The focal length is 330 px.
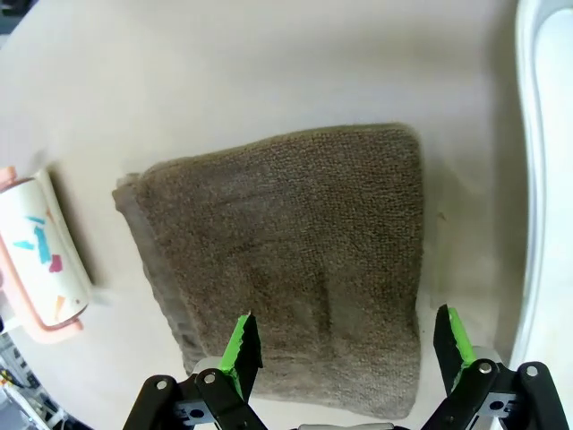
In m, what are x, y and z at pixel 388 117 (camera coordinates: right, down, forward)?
(0.043, -0.043, 0.122)

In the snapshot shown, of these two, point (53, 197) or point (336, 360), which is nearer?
point (336, 360)

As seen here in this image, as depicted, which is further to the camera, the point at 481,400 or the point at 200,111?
the point at 200,111

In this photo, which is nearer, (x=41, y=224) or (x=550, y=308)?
(x=550, y=308)

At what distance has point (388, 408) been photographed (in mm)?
175

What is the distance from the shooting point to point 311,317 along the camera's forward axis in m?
0.160

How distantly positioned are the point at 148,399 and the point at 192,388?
0.014 m

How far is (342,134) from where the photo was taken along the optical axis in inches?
4.82

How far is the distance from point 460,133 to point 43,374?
69.3 centimetres

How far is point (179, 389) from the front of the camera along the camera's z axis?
0.293 ft

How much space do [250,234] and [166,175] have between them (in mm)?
52

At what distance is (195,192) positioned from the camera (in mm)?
154

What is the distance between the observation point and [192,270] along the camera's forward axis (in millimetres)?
173

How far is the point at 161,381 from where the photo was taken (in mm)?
88

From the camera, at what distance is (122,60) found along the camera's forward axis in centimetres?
15.2

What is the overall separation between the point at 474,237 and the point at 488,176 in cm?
2.8

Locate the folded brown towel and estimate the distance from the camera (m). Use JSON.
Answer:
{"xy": [287, 252], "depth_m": 0.150}

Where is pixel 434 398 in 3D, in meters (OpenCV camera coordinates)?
(0.093, 0.105, 0.164)
